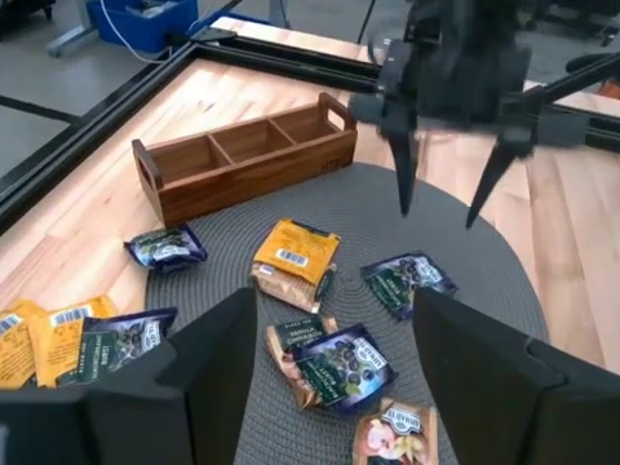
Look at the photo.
Say whether the arm needs to shift left or right to align with the dark tea packet near (164, 249).
A) left B) right
=> A
0.4 meters forward along the gripper axis — would that still leave it short of the dark tea packet near (164, 249)?
A) Yes B) No
=> B
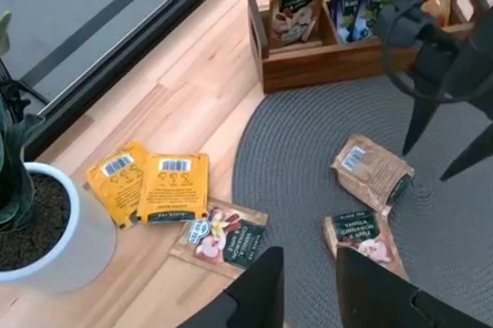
Say whether the arm needs to shift left or right to align with the white pot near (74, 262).
A) right B) left
=> B
0.08 meters forward along the gripper axis — would that still leave it short of the tan packet near (217, 242)?
A) No B) Yes
=> B
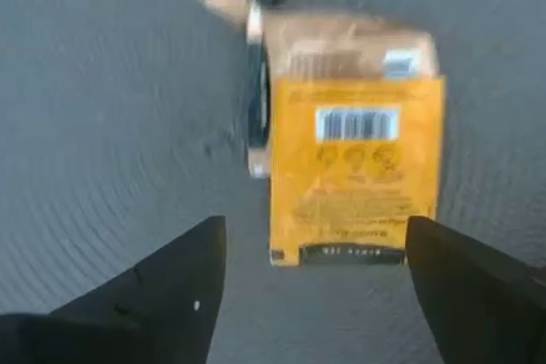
Say whether the arm needs to shift left or right to align with the yellow packet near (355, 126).
A) left B) right
=> B
0.03 meters forward along the gripper axis — would that still leave it short of the yellow packet?
A) Yes B) No
=> A
